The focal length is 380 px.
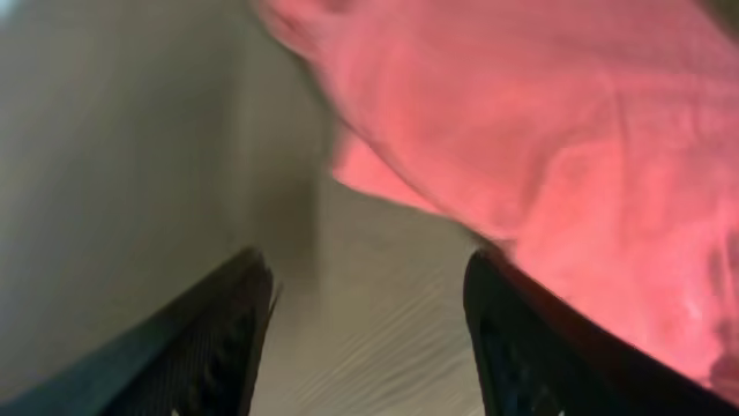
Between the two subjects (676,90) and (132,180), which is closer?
(676,90)

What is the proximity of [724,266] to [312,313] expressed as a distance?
0.696 ft

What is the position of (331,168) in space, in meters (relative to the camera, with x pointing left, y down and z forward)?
(0.021, -0.024, 0.232)

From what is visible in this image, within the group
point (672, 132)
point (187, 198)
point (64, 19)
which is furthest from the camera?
point (64, 19)

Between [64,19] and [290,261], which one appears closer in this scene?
[290,261]

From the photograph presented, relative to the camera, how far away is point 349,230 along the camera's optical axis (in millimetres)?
224

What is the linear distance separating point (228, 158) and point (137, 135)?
0.080 meters

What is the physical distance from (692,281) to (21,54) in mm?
498

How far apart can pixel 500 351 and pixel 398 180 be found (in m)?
0.148

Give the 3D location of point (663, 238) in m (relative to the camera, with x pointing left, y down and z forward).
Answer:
(-0.150, 0.016, 0.187)

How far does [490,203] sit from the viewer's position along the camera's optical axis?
0.681ft

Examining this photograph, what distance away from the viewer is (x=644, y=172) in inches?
7.59

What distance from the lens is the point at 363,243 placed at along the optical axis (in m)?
0.220

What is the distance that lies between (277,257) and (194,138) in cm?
10.6

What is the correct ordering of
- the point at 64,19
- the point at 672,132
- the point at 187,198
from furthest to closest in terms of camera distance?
the point at 64,19
the point at 187,198
the point at 672,132

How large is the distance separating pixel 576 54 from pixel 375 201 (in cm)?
14.1

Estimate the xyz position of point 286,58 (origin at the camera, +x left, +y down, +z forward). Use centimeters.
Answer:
(5.4, -10.0, 25.3)

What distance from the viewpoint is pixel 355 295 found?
0.216 meters

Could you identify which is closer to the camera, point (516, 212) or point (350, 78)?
point (516, 212)

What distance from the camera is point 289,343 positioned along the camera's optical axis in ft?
0.722

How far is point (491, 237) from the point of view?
0.670 feet

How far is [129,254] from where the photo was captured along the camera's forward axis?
10.10 inches

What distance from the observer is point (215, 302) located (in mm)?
71
